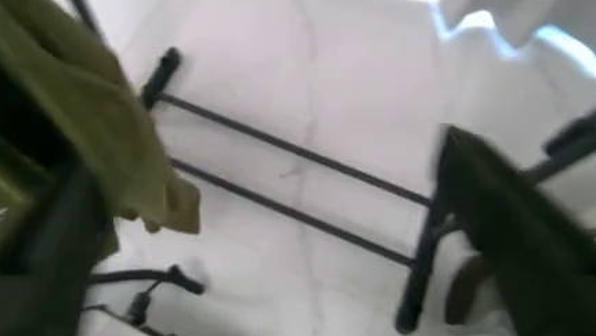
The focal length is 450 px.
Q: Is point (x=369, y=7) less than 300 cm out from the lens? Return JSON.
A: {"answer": true}
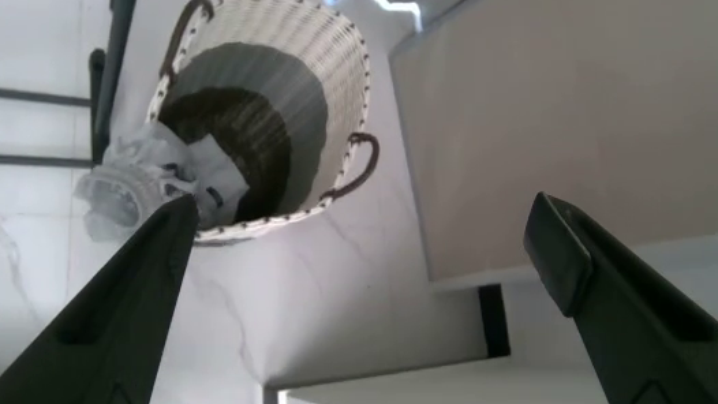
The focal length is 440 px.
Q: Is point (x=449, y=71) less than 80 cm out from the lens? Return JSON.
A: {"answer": false}
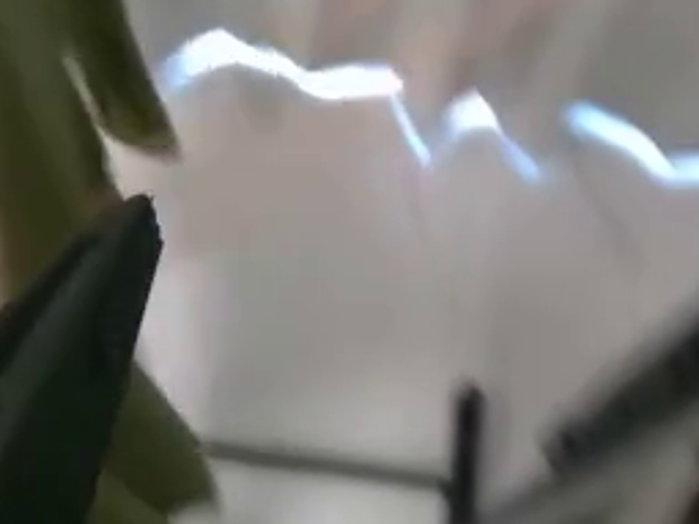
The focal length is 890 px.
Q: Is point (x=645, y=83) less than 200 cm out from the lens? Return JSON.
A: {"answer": true}
